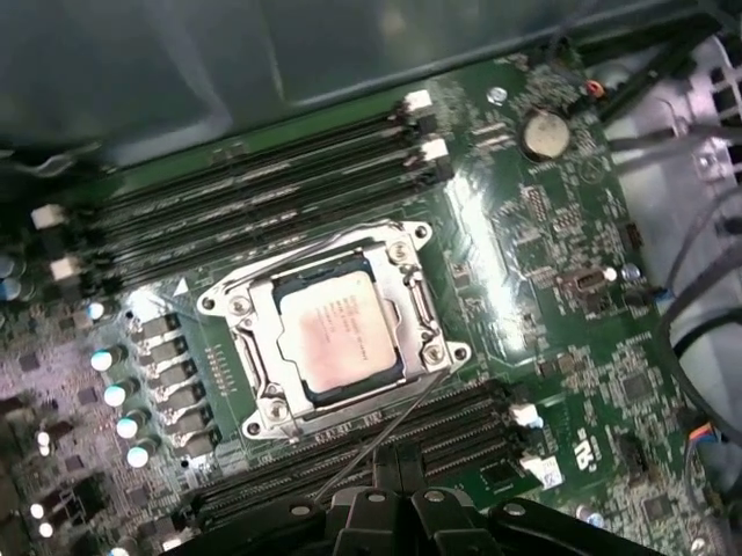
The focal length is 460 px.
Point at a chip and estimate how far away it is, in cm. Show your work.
Location: (339, 342)
Endpoints: (282, 351), (385, 316)
Size in the image = √((385 - 282)² + (351 - 316)²) = 109 px
Real size ≈ 4.5 cm
Distance from the camera = focal length × real size / size in the image = 460 × 4.5 / 109 = 19.0 cm
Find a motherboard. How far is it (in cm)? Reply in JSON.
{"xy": [230, 307], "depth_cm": 18.8}
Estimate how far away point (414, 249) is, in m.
0.20
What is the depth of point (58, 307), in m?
0.19
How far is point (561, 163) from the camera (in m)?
0.21
